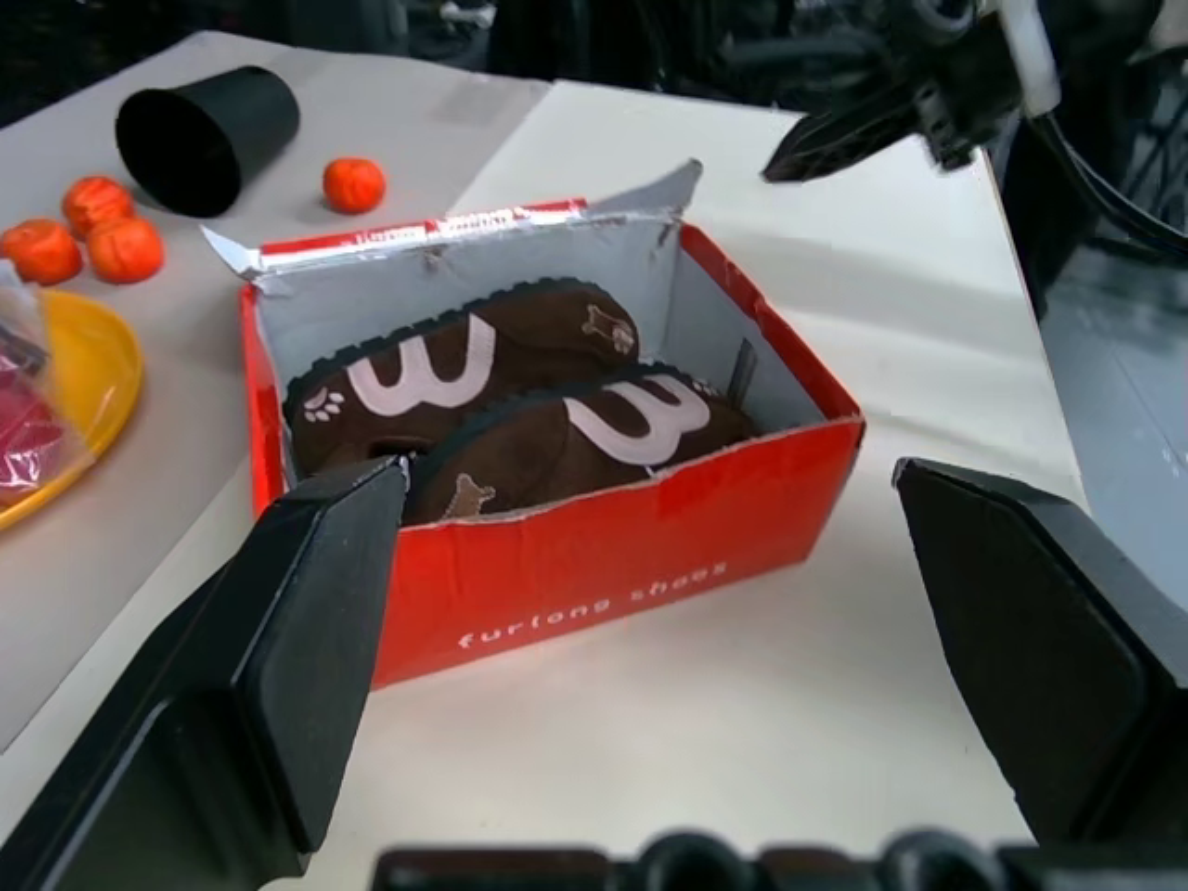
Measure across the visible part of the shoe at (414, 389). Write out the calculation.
Real span ≈ 14.5 cm
Edge pixels: (292, 435), (625, 312)
Apparent span = √((625 - 292)² + (435 - 312)²) = 355 px
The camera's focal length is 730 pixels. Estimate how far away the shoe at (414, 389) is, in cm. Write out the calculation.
Distance from the camera = focal length · real span / apparent span = 730 · 14.5 / 355 = 29.8 cm
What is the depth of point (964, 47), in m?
0.276
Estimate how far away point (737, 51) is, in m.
1.006
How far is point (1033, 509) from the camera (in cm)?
7.5
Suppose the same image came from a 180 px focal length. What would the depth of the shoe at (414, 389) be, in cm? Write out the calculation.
Distance from the camera = focal length · real span / apparent span = 180 · 14.5 / 355 = 7.4 cm
